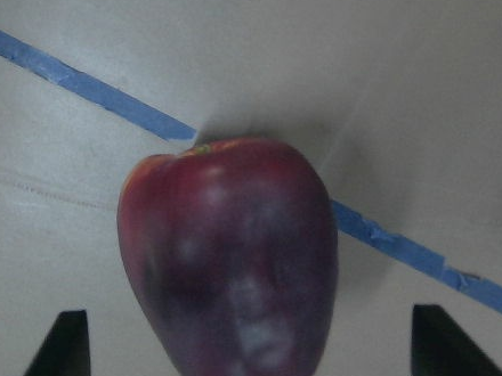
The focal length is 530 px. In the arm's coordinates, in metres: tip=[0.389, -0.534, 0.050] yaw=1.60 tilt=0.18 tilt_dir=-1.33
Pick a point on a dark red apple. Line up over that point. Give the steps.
Dark red apple: at (229, 234)
Where the gripper would land: (247, 320)
Error right in the image ~ -0.005 m
Error up in the image ~ 0.028 m
Image right, in the arm's axes = (cos(yaw), sin(yaw)) = (cos(1.60), sin(1.60)) = (-0.029, 1.000)
Image up, in the arm's axes = (-sin(yaw), cos(yaw)) = (-1.000, -0.029)
Move = error right * image right + error up * image up = -0.005 * (-0.029, 1.000) + 0.028 * (-1.000, -0.029) = (-0.028, -0.006) m
Goal = tip + move = (0.389, -0.534) + (-0.028, -0.006) = (0.361, -0.540) m
Distance to move = sqrt((-0.028)**2 + (-0.006)**2) = 0.029 m
Lined up already (within 0.02 m)? 0.029 >= 0.02, so no
